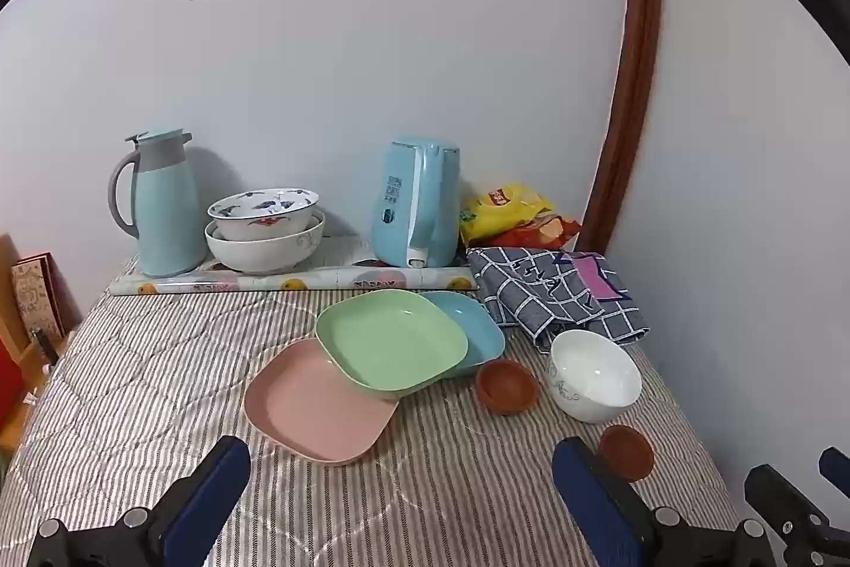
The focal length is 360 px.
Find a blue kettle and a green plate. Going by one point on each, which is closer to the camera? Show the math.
Blue kettle: at (416, 217), depth: about 46.9 cm
Green plate: at (393, 342), depth: about 40.2 cm
Depths: 40.2 < 46.9
Answer: green plate
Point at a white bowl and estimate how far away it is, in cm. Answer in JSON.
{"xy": [592, 379], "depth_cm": 41.0}
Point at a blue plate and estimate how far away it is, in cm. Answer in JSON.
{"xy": [485, 337], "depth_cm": 45.3}
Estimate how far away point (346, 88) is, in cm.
50.9
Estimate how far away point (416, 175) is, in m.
0.483
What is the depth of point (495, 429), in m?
0.367
